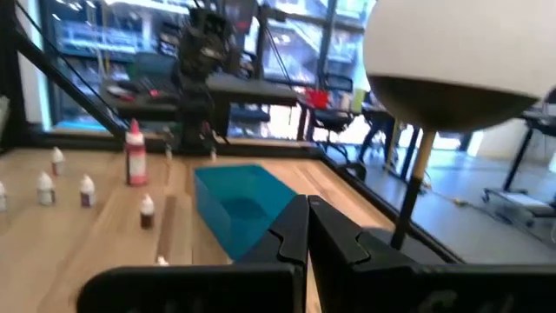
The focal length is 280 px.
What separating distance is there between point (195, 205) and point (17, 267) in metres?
0.229

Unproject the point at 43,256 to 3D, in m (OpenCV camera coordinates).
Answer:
(-0.280, 0.115, 0.326)

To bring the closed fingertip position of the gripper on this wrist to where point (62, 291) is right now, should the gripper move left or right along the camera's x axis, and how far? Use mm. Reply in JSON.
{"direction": "left", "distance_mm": 237}

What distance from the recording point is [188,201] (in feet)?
1.630

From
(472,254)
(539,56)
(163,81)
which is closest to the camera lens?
(539,56)

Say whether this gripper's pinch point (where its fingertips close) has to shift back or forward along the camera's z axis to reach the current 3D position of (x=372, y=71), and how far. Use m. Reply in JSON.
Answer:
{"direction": "forward", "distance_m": 0.195}

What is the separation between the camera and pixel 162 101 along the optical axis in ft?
3.136

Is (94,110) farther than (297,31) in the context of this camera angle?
No

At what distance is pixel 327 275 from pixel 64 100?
12.287 ft

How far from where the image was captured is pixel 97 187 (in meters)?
0.491

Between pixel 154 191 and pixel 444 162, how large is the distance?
4516mm

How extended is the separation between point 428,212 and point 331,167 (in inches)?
86.57

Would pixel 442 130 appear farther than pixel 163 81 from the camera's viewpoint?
No

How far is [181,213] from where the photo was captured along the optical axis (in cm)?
45.4

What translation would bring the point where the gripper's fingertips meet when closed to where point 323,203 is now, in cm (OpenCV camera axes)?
(0.3, -0.3, -1.2)

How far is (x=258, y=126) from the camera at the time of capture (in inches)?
135.81

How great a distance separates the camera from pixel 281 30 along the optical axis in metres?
3.400

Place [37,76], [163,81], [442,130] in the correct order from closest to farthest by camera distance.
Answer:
[442,130], [163,81], [37,76]

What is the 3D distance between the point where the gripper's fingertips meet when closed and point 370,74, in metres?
0.244

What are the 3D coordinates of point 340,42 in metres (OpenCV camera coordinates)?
(0.722, -1.467, 3.593)

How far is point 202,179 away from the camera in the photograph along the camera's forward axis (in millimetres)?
459

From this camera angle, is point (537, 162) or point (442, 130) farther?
point (537, 162)

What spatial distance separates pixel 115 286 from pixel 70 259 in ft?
1.267

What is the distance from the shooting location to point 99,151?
0.646 m

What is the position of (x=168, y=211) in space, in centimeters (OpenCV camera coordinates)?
(-18.6, 8.8, 45.4)

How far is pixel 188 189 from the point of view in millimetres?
540

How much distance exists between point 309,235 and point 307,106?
234.9 cm
